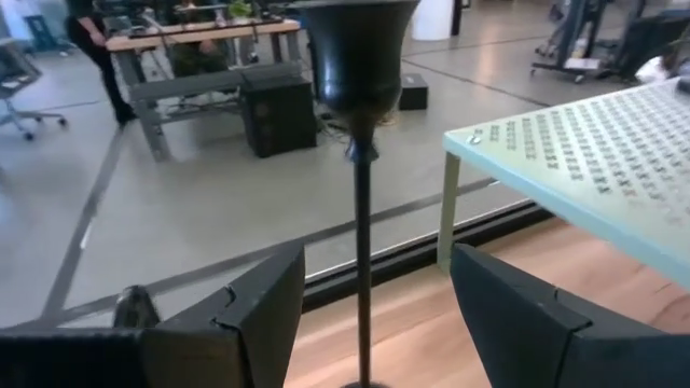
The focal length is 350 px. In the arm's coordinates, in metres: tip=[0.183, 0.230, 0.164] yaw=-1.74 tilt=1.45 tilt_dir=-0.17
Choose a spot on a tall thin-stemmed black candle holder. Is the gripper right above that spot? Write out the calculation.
Tall thin-stemmed black candle holder: pixel (361, 162)
Spot straight below the gripper: (378, 319)
Gap right in the image ≈ -0.006 m
Gap up in the image ≈ 0.017 m
Image right, in the arm's axes = (cos(yaw), sin(yaw)) = (cos(-1.74), sin(-1.74)) = (-0.168, -0.986)
Image up, in the arm's axes = (-sin(yaw), cos(yaw)) = (0.986, -0.168)
Move = gap right × image right + gap up × image up = -0.006 × (-0.168, -0.986) + 0.017 × (0.986, -0.168) = (0.018, 0.003) m
New position = tip + move = (0.183, 0.230) + (0.018, 0.003) = (0.201, 0.233) m
Length of the move = √(0.018² + 0.003²) = 0.018 m
Lined up (within 0.02 m)? 0.018 < 0.02, so yes
